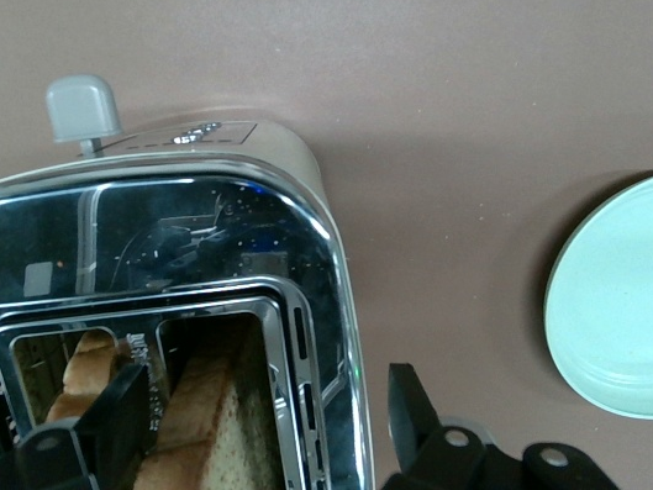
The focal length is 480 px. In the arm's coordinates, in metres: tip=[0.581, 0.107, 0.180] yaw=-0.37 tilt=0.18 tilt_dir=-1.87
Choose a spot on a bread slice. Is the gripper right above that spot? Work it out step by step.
Bread slice: pixel (216, 431)
Going straight down, the gripper lands at: (269, 366)
Offset right in the picture ~ -0.018 m
Offset up in the picture ~ -0.014 m
Picture right, in the arm's axes = (cos(yaw), sin(yaw)) = (cos(-0.37), sin(-0.37)) = (0.932, -0.362)
Picture up, in the arm's axes = (-sin(yaw), cos(yaw)) = (0.362, 0.932)
Move = offset right * picture right + offset up * picture up = -0.018 * (0.932, -0.362) + (-0.014) * (0.362, 0.932) = (-0.022, -0.007) m
New position = tip + move = (0.581, 0.107) + (-0.022, -0.007) = (0.559, 0.100) m
Length of the move = sqrt((-0.022)**2 + (-0.007)**2) = 0.023 m
Lined up (within 0.02 m)? 0.023 >= 0.02, so no
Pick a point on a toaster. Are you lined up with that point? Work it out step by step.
Toaster: pixel (175, 227)
Going straight down, the gripper lands at: (269, 366)
Offset right in the picture ~ -0.029 m
Offset up in the picture ~ 0.054 m
Picture right, in the arm's axes = (cos(yaw), sin(yaw)) = (cos(-0.37), sin(-0.37)) = (0.932, -0.362)
Picture up, in the arm's axes = (-sin(yaw), cos(yaw)) = (0.362, 0.932)
Move = offset right * picture right + offset up * picture up = -0.029 * (0.932, -0.362) + 0.054 * (0.362, 0.932) = (-0.007, 0.061) m
New position = tip + move = (0.581, 0.107) + (-0.007, 0.061) = (0.574, 0.168) m
Length of the move = sqrt((-0.007)**2 + 0.061**2) = 0.061 m
Lined up (within 0.02 m)? 0.061 >= 0.02, so no
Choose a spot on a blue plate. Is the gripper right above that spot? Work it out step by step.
Blue plate: pixel (617, 305)
Going straight down, the gripper lands at: (269, 366)
Offset right in the picture ~ 0.255 m
Offset up in the picture ~ -0.075 m, after correcting for the viewing angle (in raw pixels, the point is above the landing spot)
Picture right, in the arm's axes = (cos(yaw), sin(yaw)) = (cos(-0.37), sin(-0.37)) = (0.932, -0.362)
Picture up, in the arm's axes = (-sin(yaw), cos(yaw)) = (0.362, 0.932)
Move = offset right * picture right + offset up * picture up = 0.255 * (0.932, -0.362) + (-0.075) * (0.362, 0.932) = (0.211, -0.162) m
New position = tip + move = (0.581, 0.107) + (0.211, -0.162) = (0.792, -0.055) m
Length of the move = sqrt(0.211**2 + (-0.162)**2) = 0.266 m
Lined up (within 0.02 m)? 0.266 >= 0.02, so no
